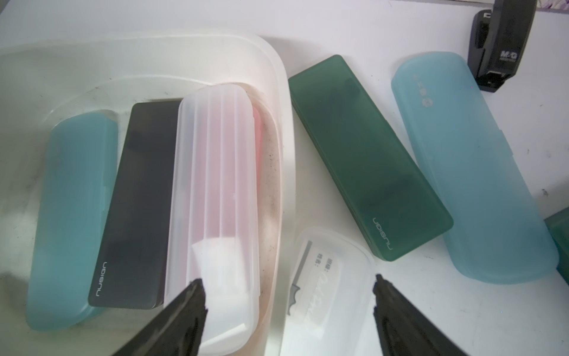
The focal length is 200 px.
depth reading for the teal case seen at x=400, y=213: 6.9in
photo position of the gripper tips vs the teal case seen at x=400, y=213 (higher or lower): lower
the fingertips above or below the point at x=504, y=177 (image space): below
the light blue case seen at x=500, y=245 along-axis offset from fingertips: 2.6in
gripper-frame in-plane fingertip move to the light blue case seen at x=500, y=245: 7.2in right, then 1.4in down
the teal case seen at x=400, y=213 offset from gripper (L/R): 4.0in right
